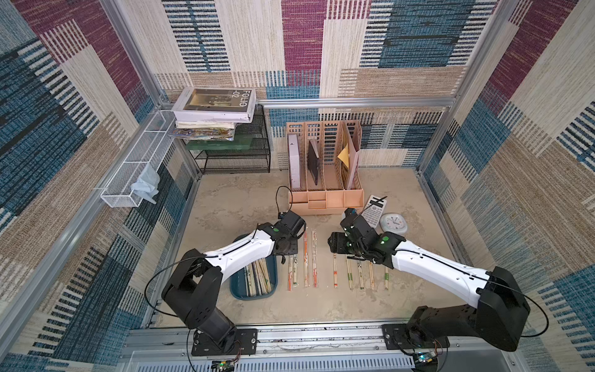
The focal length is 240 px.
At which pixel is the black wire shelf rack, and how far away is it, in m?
(257, 160), 1.222 m
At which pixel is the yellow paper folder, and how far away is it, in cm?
(343, 156), 91.5 cm
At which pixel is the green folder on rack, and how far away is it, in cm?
(240, 142), 103.6 cm
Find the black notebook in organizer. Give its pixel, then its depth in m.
(313, 149), 1.070 m
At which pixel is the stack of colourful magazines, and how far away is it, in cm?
(187, 130), 84.0 cm
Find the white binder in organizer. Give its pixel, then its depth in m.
(293, 148), 1.039 m
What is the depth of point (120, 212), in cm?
74.6
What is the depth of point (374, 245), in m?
0.597
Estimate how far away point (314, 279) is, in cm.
87.0
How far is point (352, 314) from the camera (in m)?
0.806
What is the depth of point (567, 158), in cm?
58.2
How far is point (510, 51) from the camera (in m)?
0.734
